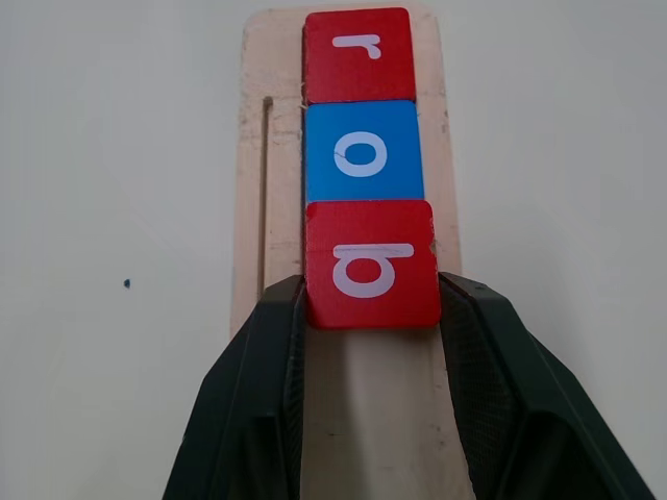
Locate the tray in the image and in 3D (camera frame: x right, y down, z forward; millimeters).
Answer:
(250,156), at (-23, -29, 125)

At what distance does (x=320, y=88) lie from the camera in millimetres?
119

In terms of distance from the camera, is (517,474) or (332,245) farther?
(332,245)

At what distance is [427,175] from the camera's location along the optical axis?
125mm

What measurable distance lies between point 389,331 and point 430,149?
5.9cm

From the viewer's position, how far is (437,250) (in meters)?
0.118

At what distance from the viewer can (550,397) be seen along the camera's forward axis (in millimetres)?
60

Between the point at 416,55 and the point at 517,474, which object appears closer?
the point at 517,474

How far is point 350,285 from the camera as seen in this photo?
9.4 cm

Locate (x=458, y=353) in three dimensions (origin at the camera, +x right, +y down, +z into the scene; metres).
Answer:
(0.026, 0.021, 0.083)

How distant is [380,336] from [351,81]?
2.87 inches

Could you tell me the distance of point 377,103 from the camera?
0.116 m

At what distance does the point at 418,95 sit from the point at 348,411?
0.320 ft

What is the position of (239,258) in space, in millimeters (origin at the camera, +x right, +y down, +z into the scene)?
(-26, 2, 120)

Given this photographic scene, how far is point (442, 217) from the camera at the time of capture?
12.3 cm

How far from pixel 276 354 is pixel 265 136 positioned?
79 mm

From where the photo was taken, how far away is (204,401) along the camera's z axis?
0.062m

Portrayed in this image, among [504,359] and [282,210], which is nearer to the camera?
[504,359]
